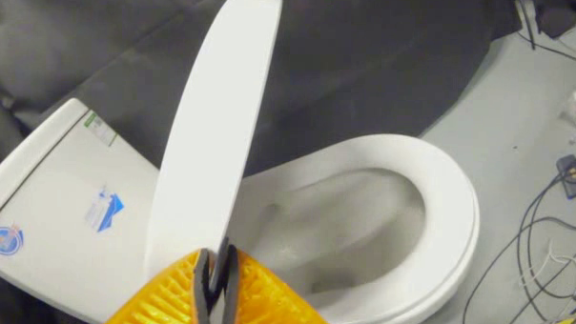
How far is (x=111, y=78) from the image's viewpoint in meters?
0.489

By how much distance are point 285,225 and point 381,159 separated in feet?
0.450

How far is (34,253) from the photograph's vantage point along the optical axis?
0.215 meters

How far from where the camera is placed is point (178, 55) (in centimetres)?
50.3

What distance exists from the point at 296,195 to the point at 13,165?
0.309 meters

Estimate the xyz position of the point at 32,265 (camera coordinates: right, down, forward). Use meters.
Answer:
(-0.231, 0.124, 0.208)

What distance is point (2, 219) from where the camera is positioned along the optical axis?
19.6 centimetres

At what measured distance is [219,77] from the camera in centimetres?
12.2

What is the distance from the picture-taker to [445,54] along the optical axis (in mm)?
635

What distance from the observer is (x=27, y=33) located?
0.399 metres

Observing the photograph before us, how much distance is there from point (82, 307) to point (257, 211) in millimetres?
230

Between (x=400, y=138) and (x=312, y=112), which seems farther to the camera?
(x=312, y=112)

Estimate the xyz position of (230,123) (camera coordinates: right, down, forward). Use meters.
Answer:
(-0.023, -0.018, 0.122)

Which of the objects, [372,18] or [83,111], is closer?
[83,111]

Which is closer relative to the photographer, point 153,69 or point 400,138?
point 400,138

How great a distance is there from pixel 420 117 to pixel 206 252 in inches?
26.95

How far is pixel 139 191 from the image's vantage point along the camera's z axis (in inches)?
14.58

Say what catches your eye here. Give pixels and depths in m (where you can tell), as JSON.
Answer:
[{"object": "lid", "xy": [214, 123], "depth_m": 0.122}, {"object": "toilet", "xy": [366, 228]}]
